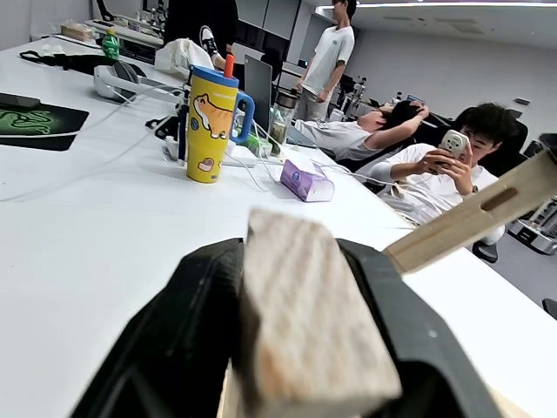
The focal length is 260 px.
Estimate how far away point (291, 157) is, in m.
0.630
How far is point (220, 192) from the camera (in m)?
0.561
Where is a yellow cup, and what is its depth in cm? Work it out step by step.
Position in the image: (215, 96)
Edge pixels: (215, 181), (224, 76)
Size in pixels = sqrt((224 - 215)**2 + (181 - 76)**2) = 105 px
Real size ~ 20.7 cm
Depth = focal length * real size / size in pixels = 260 * 20.7 / 105 = 51.3 cm
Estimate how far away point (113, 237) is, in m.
0.357
